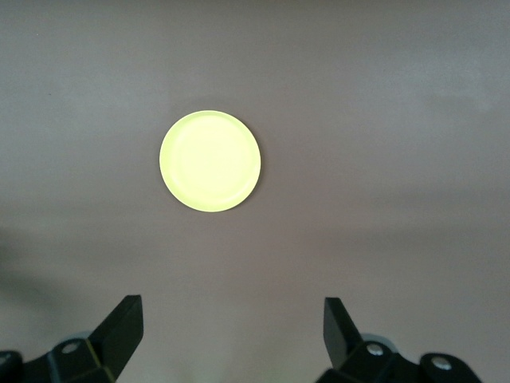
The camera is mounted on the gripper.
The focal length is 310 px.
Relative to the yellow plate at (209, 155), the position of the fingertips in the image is lower.
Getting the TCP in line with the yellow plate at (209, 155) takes 0.07 m left and 0.08 m up.
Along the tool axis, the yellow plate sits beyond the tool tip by 0.42 m.
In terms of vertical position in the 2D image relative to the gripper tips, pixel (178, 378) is further down.
